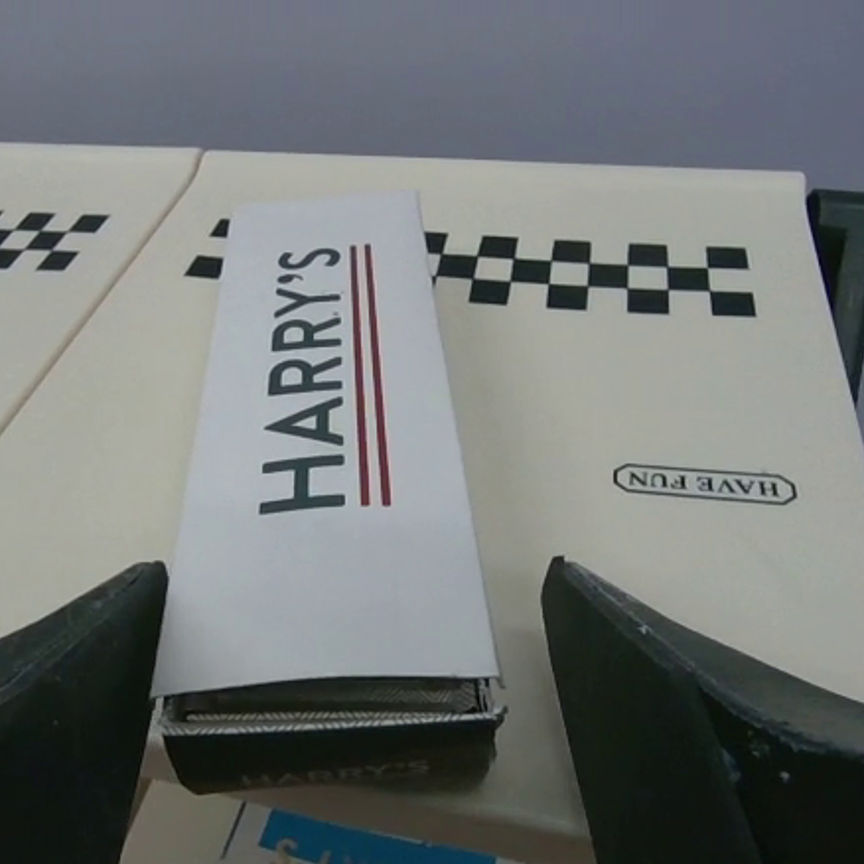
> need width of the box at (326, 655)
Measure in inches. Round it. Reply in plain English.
The width of the box at (326, 655) is 2 inches.
